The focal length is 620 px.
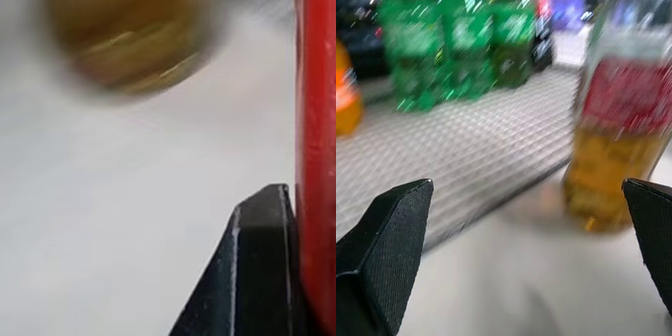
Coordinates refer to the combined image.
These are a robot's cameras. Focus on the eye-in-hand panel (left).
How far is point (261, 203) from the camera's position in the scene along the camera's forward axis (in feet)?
0.27

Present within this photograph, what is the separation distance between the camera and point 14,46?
244 millimetres

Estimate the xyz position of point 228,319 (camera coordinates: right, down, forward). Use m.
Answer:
(0.006, 0.016, 0.064)

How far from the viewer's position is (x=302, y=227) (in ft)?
0.22

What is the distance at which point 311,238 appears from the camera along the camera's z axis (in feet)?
0.21

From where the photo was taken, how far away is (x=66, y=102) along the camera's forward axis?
22.0cm

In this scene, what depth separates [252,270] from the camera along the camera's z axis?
6.8 centimetres

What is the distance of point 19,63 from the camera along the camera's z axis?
237 mm

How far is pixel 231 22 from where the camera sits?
0.744ft
